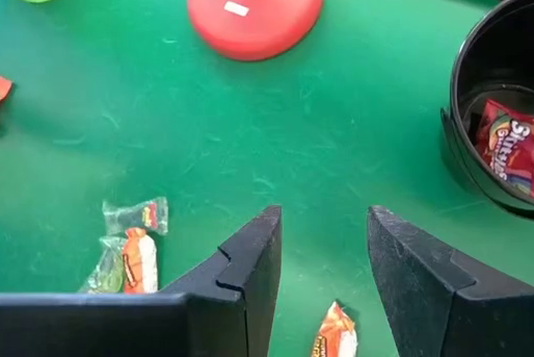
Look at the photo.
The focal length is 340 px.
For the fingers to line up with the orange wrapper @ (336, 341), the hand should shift 18 mm right.
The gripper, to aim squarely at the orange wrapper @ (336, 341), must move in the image down.
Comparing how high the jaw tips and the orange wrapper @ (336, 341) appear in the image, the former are higher.
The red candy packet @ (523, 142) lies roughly 243 mm from the fingertips.
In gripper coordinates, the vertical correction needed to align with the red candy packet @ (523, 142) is 21 mm down.
